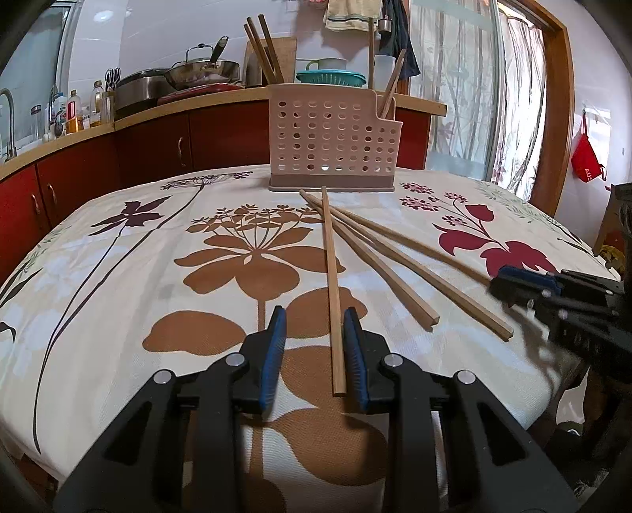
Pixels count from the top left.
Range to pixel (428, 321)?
0.125 m
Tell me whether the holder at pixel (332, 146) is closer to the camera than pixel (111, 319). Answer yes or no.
no
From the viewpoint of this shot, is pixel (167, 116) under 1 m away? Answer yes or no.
yes
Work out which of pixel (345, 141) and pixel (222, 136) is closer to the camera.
pixel (345, 141)
